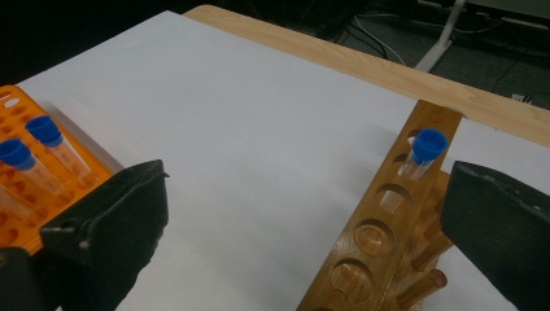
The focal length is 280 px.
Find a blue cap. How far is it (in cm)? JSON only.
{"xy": [40, 126], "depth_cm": 19.5}
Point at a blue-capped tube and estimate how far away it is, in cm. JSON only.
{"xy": [16, 156], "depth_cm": 18.7}
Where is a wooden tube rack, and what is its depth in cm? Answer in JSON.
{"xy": [369, 279], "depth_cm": 15.1}
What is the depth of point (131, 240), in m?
0.07
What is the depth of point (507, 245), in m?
0.07
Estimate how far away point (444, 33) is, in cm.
145.3
